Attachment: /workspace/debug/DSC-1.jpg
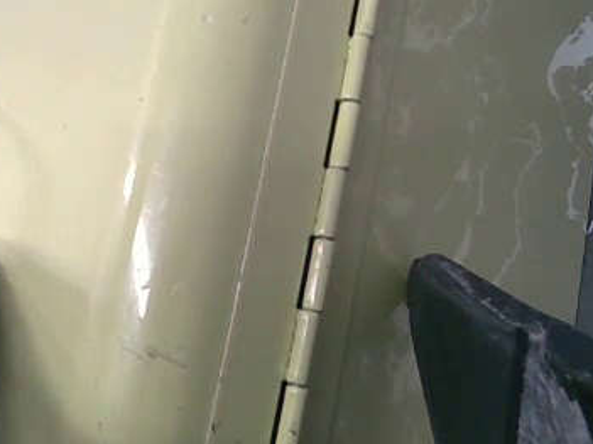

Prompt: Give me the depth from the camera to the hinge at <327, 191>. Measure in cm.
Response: 12.9cm

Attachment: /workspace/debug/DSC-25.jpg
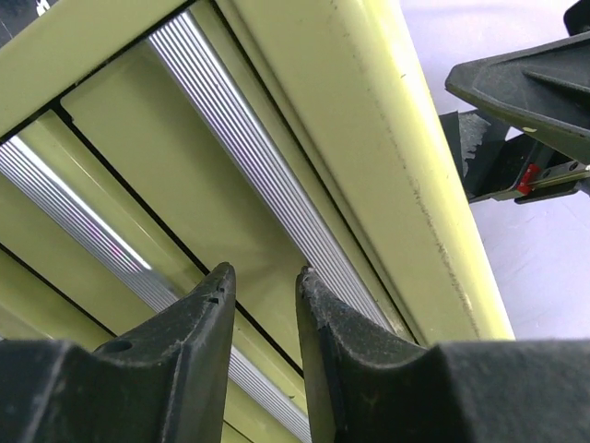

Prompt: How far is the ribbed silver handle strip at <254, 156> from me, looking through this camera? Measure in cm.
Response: 11.6cm

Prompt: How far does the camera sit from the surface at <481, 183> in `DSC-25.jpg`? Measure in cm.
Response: 29.2cm

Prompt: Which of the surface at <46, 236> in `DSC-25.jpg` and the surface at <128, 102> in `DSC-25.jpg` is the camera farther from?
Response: the surface at <46, 236> in `DSC-25.jpg`

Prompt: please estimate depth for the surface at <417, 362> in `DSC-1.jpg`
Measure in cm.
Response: 15.2cm

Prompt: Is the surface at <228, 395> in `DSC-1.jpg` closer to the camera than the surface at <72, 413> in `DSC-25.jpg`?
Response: no

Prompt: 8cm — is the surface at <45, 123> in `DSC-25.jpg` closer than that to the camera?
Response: no

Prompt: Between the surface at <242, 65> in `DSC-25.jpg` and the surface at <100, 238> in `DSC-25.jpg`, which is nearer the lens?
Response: the surface at <242, 65> in `DSC-25.jpg`

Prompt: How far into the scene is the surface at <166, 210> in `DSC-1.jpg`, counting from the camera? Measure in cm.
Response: 11.2cm

